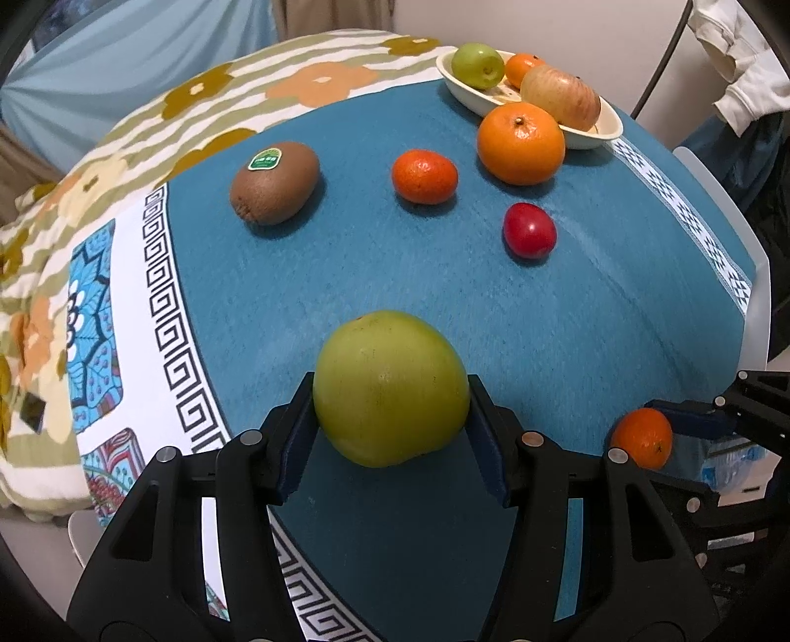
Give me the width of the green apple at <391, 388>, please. roughly 5.0 centimetres
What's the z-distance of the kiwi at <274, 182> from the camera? roughly 14.5 centimetres
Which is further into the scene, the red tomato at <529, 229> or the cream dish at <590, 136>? the cream dish
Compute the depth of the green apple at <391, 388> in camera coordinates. roughly 8.4 centimetres
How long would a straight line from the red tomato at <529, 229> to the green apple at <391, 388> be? roughly 11.4 centimetres
